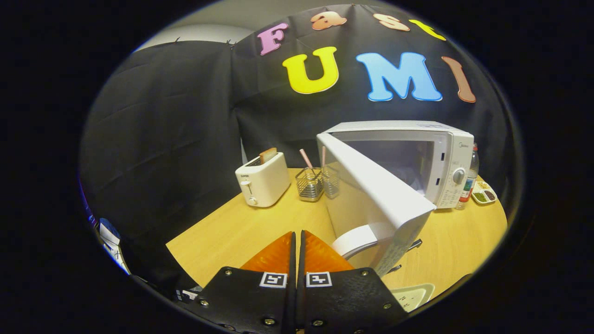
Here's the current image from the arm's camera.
**Who is nearer to the camera, pixel (241,248) or the white toaster? Answer in a sentence. Not visible? Then just say none.**
Between pixel (241,248) and the white toaster, the lens is nearest to pixel (241,248).

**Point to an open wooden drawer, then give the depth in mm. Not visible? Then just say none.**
none

**Find the wooden table. Give the pixel, then the depth in mm. Not visible? Then just say none.**
(242,232), 386 millimetres

**What's the depth to pixel (297,131), in mm? Answer in a sentence.**
The estimated depth of pixel (297,131) from the camera is 759 millimetres.

**Say the depth of pixel (312,114). I need it in mm. Answer in a sentence.**
Pixel (312,114) appears at a camera distance of 687 millimetres.

